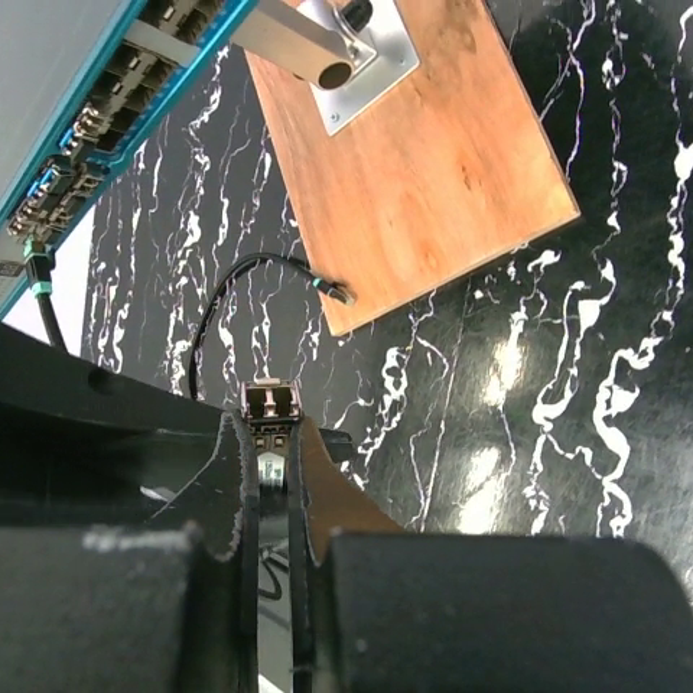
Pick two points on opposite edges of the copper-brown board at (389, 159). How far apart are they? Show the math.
Actual size ≈ 22.8 cm
Endpoints: (288, 196), (532, 109)
Size in the image = √((532 - 288)² + (196 - 109)²) = 259 px
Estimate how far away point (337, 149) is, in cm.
51.2
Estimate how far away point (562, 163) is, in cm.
39.7
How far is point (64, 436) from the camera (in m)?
0.15
